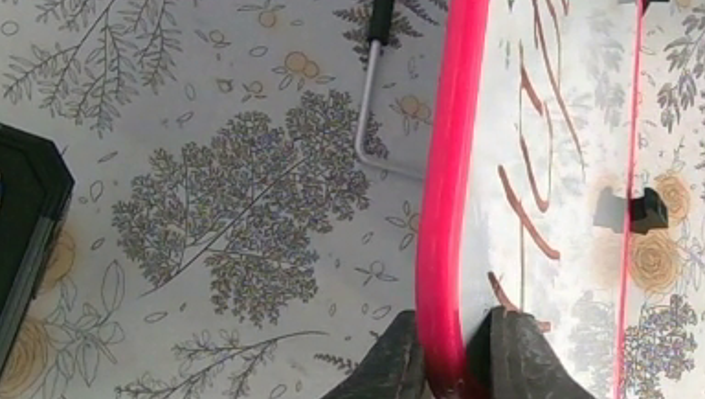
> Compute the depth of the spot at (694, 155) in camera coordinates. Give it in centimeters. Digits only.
46.2
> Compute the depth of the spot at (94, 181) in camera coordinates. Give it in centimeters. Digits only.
34.4
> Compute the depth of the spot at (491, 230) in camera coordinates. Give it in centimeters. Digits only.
13.9
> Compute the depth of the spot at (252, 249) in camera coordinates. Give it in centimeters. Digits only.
35.8
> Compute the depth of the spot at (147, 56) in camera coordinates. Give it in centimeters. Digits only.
36.5
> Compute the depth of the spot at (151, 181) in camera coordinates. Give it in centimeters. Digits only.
35.1
